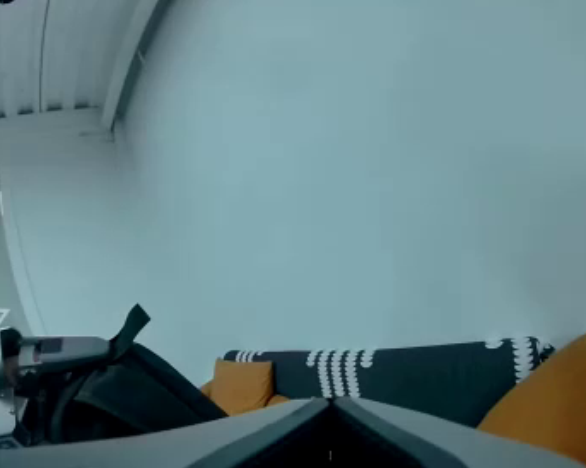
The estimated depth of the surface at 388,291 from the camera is 0.722 m.
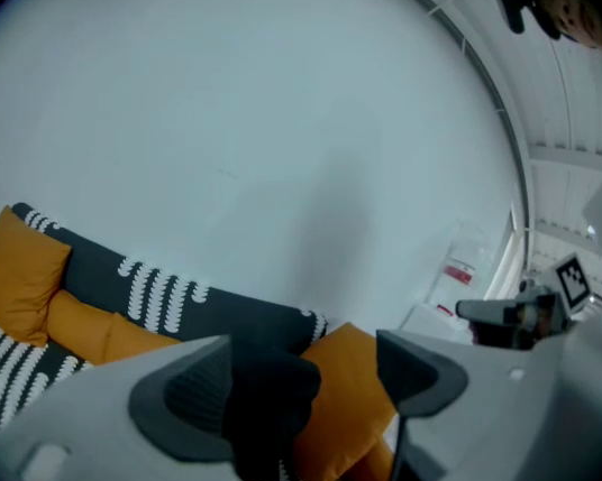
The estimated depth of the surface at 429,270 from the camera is 0.911 m.
